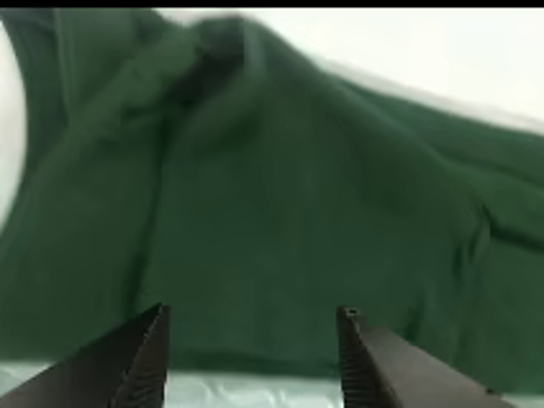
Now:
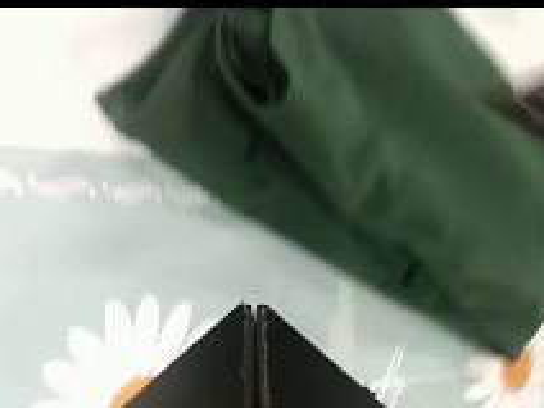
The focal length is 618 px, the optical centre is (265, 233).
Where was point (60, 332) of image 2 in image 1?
out of view
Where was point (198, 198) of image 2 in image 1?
[314, 404]
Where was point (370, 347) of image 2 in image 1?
out of view
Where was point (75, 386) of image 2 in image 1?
out of view
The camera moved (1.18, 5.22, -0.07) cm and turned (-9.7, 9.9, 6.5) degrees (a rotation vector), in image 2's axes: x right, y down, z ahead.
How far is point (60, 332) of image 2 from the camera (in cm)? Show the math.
Match in image 1: out of view, so can't triangulate
Depth by eye ≈ 30.1 cm
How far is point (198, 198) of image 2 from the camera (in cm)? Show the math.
Match in image 1: (314, 404)
Lens distortion: small
Corrected for the turn = (314, 404) rotated by (9.7, -9.9, -6.5) degrees = (220, 295)
Disparity in y = 295 - 198 = 97 px
Pixels from centre = 295 - 233 = 62 px
Depth = (focal length × move down - pixels from centre × move ahead) / disparity = (618 × 5.22 - 62 × (-0.07)) / 97 = (3225.96 - (-4.34)) / 97 = 3230.3 / 97 = 33.3 cm
